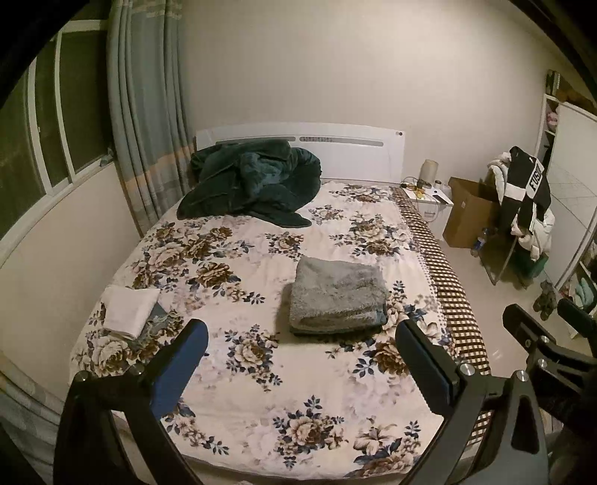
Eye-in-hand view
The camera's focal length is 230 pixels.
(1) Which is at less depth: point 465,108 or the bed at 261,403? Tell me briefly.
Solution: The bed at 261,403 is the nearer one.
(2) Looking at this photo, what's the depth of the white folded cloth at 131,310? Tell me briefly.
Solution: 0.71 m from the camera.
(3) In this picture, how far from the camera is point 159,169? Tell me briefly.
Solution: About 1.41 m from the camera.
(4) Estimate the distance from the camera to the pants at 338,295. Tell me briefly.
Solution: Roughly 0.67 m.
